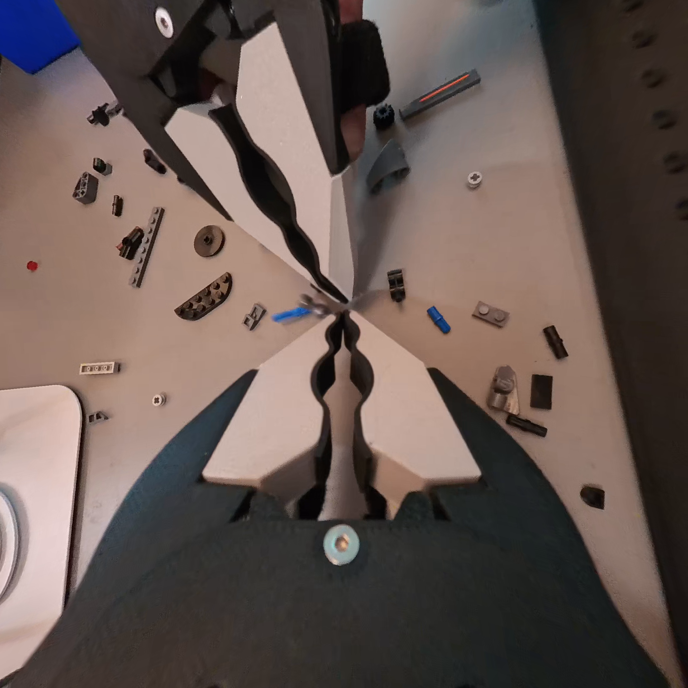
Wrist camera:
Between the surface at [482, 237] and the surface at [172, 151], the one that lies farther from the camera is the surface at [482, 237].
